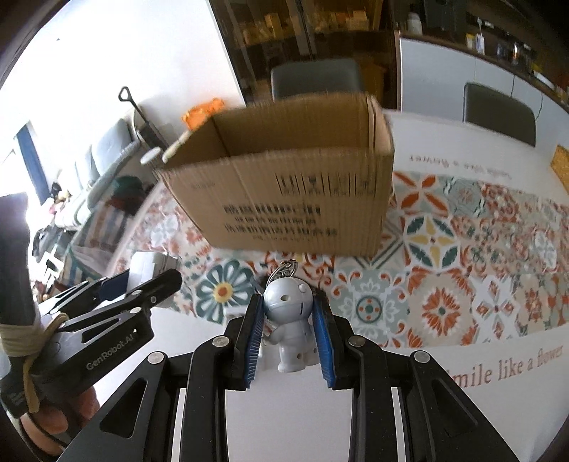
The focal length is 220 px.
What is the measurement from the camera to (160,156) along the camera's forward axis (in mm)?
1302

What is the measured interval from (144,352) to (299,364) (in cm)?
27.8

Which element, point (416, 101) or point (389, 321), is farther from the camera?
point (416, 101)

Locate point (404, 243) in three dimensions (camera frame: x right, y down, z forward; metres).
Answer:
(0.154, -0.002, 0.262)

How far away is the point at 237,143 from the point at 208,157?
55 millimetres

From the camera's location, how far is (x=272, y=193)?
196 millimetres

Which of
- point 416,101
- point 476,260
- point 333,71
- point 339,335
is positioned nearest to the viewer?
point 339,335

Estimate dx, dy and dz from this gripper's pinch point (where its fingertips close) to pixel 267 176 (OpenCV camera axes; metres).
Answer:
(-0.019, -0.095, 0.050)

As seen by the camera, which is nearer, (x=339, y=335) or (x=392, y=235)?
(x=339, y=335)

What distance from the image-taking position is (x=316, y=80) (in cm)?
69.6

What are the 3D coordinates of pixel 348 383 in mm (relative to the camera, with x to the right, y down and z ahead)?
(21, 48, 63)

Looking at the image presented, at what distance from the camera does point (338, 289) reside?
249 millimetres

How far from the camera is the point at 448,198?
28.6 cm

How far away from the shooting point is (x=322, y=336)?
0.085m

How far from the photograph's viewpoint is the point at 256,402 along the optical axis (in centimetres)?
19.2

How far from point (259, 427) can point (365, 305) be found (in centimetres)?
18.3

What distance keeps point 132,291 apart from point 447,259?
1.089ft

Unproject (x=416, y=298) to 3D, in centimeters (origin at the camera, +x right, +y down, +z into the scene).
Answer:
(15.0, 6.3, 21.8)

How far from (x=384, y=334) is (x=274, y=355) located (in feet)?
0.403

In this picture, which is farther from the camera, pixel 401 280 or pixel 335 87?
pixel 335 87

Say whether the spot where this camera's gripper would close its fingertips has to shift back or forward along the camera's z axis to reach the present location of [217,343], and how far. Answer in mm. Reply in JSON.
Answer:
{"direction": "back", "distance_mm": 55}

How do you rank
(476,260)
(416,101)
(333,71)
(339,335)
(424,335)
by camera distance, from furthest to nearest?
1. (416,101)
2. (333,71)
3. (476,260)
4. (424,335)
5. (339,335)

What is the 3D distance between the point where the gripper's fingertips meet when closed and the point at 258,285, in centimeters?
12.0

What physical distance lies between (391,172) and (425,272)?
0.151 metres

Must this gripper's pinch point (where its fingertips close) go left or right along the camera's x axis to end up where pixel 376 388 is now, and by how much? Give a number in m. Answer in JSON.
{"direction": "right", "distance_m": 0.025}

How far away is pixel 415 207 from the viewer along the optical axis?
0.291 meters

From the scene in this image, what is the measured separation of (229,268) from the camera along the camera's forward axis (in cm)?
30.0
